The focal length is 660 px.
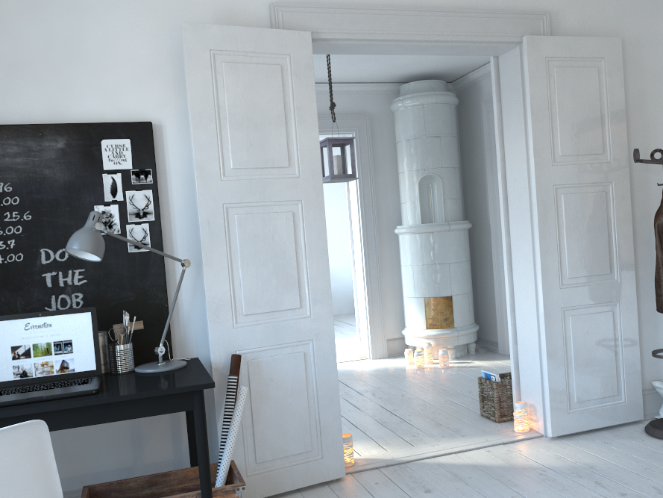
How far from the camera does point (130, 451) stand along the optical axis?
127 inches

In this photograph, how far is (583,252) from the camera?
3900mm

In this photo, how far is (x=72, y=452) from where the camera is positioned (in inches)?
124

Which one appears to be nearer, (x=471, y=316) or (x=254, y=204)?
(x=254, y=204)

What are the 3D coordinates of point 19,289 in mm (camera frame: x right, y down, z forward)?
(-1424, 184, 3032)

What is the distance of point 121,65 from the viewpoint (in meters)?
3.23

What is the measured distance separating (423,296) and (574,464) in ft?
10.2

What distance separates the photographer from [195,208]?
10.9 ft

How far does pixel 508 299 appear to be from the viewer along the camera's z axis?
164 inches

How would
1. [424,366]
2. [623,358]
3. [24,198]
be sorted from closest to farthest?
[24,198], [623,358], [424,366]

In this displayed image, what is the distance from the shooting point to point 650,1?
4154mm

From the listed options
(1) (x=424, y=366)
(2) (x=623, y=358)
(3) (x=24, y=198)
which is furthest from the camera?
(1) (x=424, y=366)

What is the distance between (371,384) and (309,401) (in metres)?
2.32

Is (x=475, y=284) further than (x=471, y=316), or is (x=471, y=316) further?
(x=475, y=284)

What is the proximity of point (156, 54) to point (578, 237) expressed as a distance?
255 cm

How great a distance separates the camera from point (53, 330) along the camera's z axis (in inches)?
109

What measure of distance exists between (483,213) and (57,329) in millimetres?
4876

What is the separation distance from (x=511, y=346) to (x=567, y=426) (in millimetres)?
583

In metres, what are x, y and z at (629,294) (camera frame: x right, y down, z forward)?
(1.81, 0.28, 4.00)

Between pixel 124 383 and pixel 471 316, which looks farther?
pixel 471 316

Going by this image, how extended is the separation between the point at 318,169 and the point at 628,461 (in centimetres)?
222

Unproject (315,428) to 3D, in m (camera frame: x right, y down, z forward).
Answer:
(-0.08, 0.93, 3.41)

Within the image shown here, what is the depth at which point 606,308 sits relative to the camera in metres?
3.96
